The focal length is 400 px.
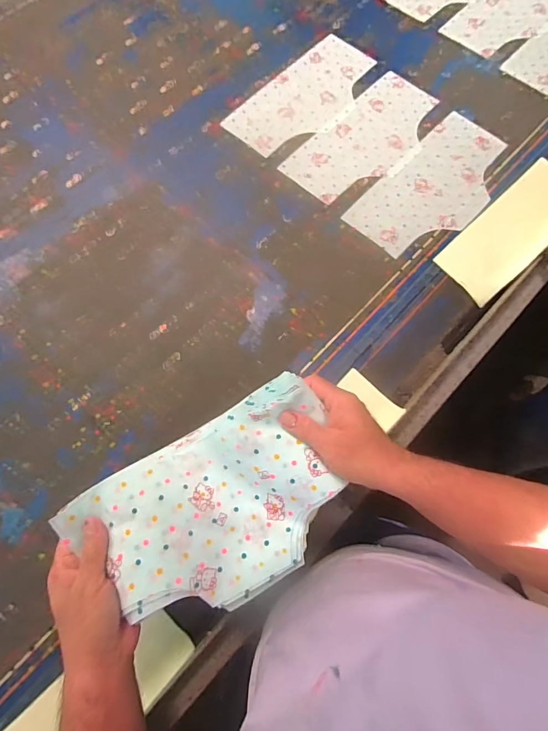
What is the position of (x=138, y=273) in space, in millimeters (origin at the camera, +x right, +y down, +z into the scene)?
(-227, -154, 674)

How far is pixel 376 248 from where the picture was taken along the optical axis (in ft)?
2.203

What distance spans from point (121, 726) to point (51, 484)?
30.8 centimetres

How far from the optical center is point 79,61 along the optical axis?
2.734ft

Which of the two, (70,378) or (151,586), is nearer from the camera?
(151,586)

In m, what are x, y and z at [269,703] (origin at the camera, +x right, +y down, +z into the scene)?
(-0.004, 0.300, 0.356)

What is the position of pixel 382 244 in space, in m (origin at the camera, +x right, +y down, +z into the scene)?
(0.182, -0.203, 0.675)

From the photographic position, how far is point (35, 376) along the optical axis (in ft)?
2.011

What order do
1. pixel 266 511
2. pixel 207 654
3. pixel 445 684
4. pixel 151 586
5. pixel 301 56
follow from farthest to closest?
pixel 301 56 > pixel 207 654 > pixel 266 511 > pixel 151 586 > pixel 445 684

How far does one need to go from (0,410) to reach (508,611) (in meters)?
0.672

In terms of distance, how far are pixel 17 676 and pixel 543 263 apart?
37.52 inches

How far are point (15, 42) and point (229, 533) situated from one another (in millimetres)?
1100

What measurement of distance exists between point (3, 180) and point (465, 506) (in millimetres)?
902

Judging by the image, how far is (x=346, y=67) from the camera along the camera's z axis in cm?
80.9

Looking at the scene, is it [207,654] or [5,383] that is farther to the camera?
[5,383]

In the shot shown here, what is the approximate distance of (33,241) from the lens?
696 mm

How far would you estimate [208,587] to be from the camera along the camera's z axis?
0.423 meters

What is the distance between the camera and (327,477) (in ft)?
1.393

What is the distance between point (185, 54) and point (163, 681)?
108.8 centimetres

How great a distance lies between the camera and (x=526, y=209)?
69.0 cm

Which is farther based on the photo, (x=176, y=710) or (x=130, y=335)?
(x=130, y=335)

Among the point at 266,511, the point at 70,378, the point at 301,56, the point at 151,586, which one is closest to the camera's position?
the point at 151,586

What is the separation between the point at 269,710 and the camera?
346mm
